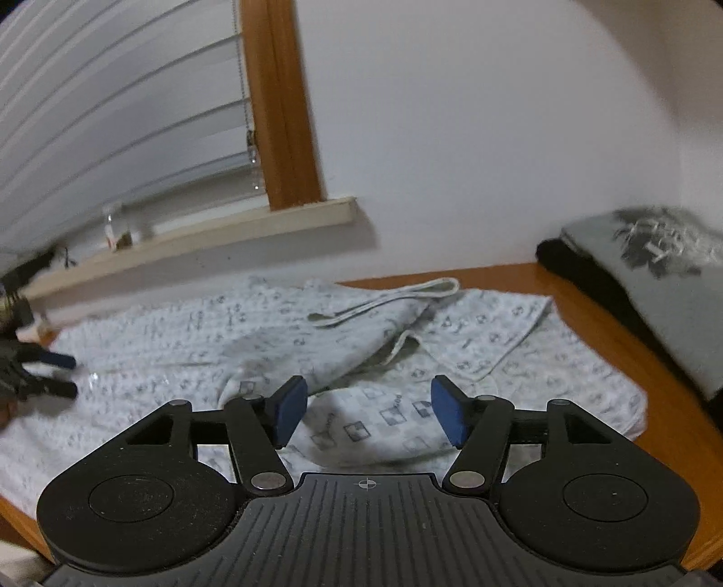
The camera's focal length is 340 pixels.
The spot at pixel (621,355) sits 22 cm from the camera.
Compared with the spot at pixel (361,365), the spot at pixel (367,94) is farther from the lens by 11 cm.
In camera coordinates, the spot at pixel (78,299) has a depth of 50 cm.
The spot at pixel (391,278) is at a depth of 45 cm.
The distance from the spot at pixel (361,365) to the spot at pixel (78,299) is 64 cm.
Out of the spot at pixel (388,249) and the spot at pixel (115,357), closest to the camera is the spot at pixel (115,357).
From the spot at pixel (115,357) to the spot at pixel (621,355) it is 52 cm.
